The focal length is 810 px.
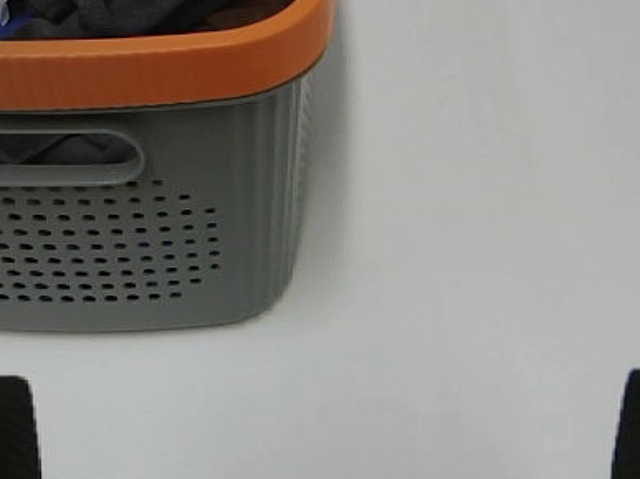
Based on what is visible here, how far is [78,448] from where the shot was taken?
1.264 ft

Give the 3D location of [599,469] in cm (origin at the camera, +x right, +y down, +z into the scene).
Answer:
(13.0, 10.7, 38.5)

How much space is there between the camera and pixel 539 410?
15.91 inches

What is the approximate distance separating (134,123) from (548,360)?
245 mm

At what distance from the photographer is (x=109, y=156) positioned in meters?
0.328

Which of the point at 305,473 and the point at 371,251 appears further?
the point at 371,251

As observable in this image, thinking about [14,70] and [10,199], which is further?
[10,199]

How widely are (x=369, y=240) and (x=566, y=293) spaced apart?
113 mm

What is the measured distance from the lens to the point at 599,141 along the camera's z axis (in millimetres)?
539

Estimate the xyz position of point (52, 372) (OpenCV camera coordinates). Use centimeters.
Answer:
(-13.3, 6.6, 41.2)

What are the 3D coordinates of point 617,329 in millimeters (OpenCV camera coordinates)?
(159, 48, 438)

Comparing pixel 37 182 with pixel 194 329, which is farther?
pixel 194 329

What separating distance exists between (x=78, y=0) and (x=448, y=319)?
0.839ft

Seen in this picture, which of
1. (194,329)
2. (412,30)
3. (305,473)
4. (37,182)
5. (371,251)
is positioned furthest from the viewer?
(412,30)

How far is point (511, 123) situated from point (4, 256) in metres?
0.334

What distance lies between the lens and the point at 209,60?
0.932 feet

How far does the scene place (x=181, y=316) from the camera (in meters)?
0.414

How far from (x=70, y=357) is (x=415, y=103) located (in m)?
0.284

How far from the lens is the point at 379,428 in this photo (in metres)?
0.395

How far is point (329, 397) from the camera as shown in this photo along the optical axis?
15.96 inches

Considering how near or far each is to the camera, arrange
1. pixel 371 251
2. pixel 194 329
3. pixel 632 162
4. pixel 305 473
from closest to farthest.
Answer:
pixel 305 473, pixel 194 329, pixel 371 251, pixel 632 162

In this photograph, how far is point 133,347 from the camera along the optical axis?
1.384 ft

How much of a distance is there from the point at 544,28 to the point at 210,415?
40.4 cm
